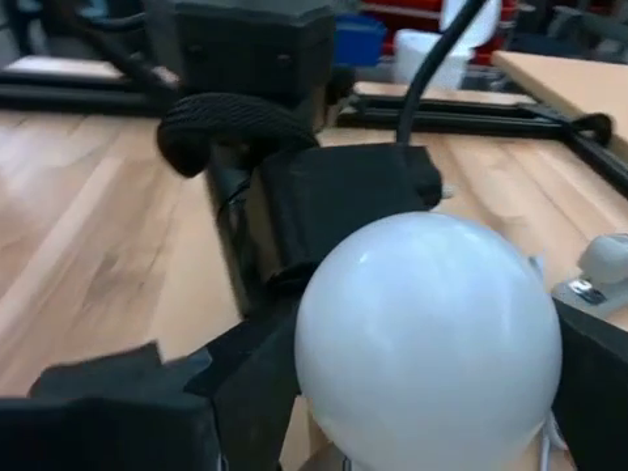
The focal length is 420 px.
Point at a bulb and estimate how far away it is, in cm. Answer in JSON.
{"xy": [429, 342], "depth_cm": 7.6}
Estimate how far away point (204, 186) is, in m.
0.367
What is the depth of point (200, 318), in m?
0.253
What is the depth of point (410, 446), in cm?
7.6
